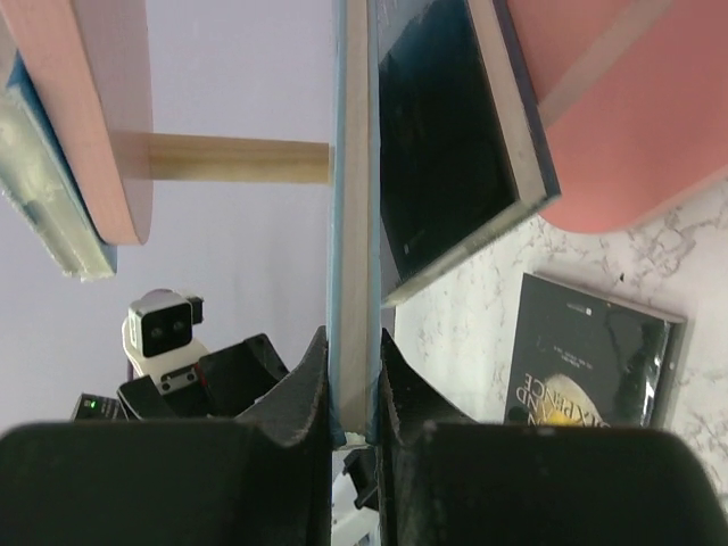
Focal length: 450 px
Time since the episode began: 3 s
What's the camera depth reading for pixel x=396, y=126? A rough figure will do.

Approximately 23cm

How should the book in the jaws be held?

Firmly but gently, without bending it.

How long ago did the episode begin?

3 seconds ago.

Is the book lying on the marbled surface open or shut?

Shut.

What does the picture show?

A robot gripper holds a book edge-on, with more books, pink surfaces and a white marbled surface around it, and other robot equipment in the background.

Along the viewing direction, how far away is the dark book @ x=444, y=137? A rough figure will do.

Approximately 19cm

